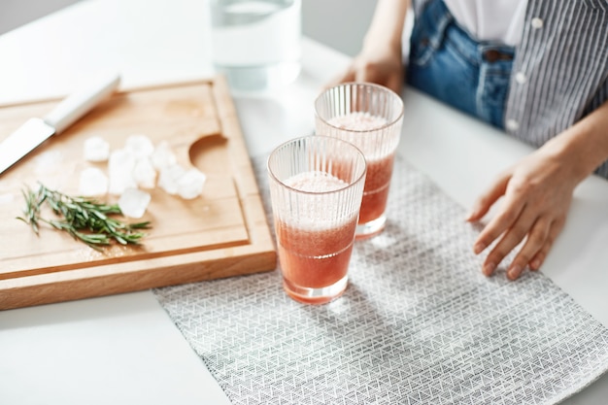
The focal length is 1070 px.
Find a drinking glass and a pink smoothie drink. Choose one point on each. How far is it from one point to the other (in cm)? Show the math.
Drinking glass: at (315, 213), depth ≈ 88.7 cm
Pink smoothie drink: at (315, 241), depth ≈ 90.7 cm
Gap across the image ≈ 2.4 cm
Depth gap = 90.7 − 88.7 = 2.0 cm
Distance = √(gap across the image² + depth gap²) = √(2.4² + 2.0²) = 3.1 cm
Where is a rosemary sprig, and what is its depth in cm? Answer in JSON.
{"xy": [81, 218], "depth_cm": 98.2}
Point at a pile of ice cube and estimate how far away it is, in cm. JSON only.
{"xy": [137, 173], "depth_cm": 103.9}
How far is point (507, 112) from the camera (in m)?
1.136
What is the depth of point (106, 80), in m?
1.139
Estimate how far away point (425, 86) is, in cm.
123.0
